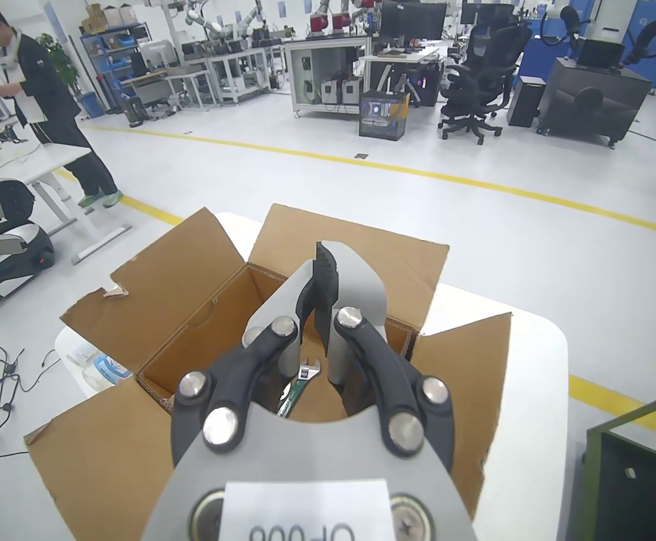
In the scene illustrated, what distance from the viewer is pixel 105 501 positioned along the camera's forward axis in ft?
0.546

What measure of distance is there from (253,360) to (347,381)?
37mm

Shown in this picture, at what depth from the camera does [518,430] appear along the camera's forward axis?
313 mm

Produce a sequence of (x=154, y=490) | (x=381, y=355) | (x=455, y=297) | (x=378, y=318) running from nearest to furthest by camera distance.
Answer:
(x=381, y=355) < (x=378, y=318) < (x=154, y=490) < (x=455, y=297)

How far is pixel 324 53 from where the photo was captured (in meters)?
2.936

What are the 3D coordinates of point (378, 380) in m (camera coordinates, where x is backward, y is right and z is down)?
(-0.068, 0.017, 0.034)

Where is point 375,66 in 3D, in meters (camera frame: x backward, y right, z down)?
(-2.682, 0.651, -2.211)

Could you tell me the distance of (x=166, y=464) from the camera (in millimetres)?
200

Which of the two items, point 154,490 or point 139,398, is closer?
point 154,490

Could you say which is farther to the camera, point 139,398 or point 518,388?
point 518,388

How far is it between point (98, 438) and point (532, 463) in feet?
1.641

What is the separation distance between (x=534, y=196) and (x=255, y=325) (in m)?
2.284

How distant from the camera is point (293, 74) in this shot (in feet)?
10.333

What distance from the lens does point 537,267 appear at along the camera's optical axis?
1.237 meters

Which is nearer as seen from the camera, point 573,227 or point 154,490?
point 154,490

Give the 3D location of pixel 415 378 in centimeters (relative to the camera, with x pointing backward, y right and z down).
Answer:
(-7.1, 2.9, 3.5)

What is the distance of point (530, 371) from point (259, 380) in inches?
18.68

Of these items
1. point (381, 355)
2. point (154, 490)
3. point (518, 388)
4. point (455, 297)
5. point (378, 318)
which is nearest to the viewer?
point (381, 355)

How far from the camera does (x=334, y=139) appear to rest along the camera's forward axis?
264.5 centimetres

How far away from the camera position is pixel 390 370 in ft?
0.228

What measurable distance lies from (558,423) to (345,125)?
3216mm

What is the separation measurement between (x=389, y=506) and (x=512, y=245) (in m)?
1.749

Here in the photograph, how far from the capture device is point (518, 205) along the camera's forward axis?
1615mm
